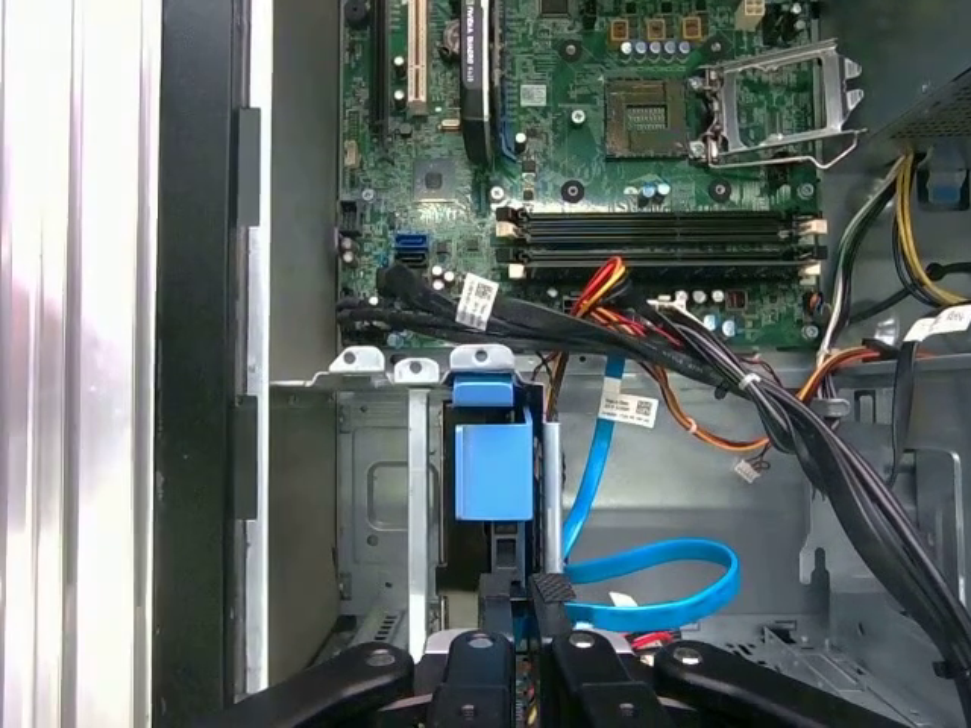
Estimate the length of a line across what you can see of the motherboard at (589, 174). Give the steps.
Physical size: about 24.3 cm
Endpoints: (342, 174), (817, 174)
Apparent size = 817 - 342 = 475 px
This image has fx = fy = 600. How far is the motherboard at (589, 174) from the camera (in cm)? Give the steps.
Depth = focal length * physical size / apparent size = 600 * 24.3 / 475 = 30.7 cm
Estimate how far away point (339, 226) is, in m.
0.301
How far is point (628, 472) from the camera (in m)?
0.318
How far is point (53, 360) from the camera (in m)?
0.332
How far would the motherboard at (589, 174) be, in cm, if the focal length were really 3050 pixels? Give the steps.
Depth = focal length * physical size / apparent size = 3050 * 24.3 / 475 = 156.0 cm
